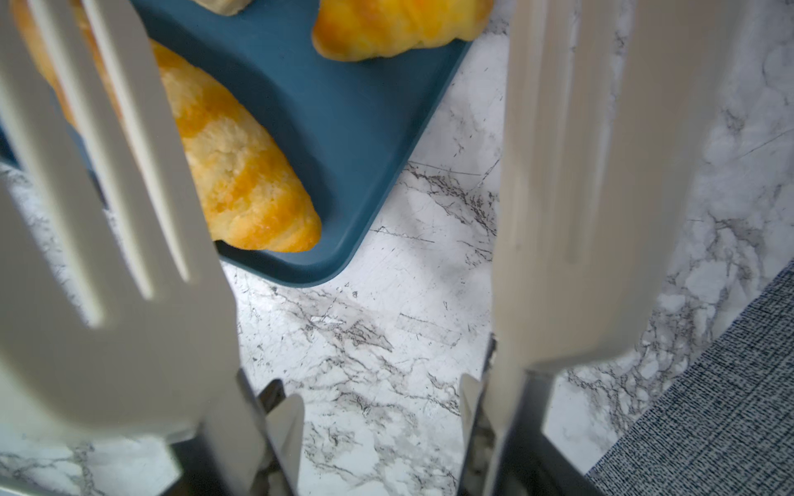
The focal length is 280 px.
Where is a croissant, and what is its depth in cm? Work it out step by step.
Position in the image: (359, 29)
Opposite edges: (312, 30), (482, 30)
Apparent size = 482 - 312 = 170 px
Real size ≈ 8.4 cm
Distance = focal length * real size / apparent size = 280 * 8.4 / 170 = 13.8 cm
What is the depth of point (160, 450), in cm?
20.0
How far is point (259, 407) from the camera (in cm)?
6.9
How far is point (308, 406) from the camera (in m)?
0.21
